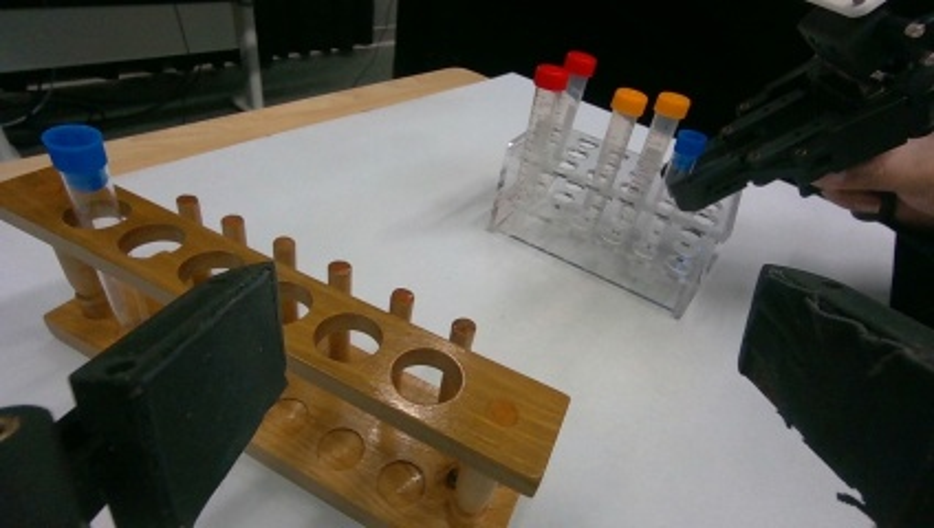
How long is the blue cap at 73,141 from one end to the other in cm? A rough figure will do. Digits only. 2
